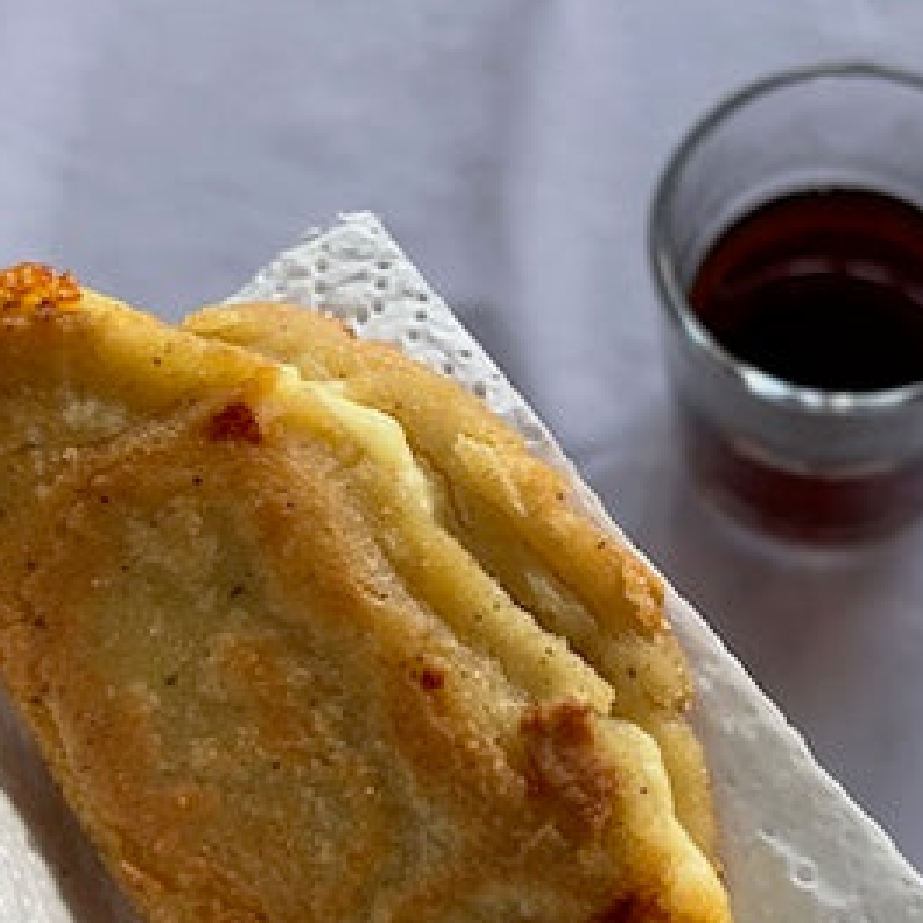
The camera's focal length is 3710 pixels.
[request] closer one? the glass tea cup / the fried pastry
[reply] the fried pastry
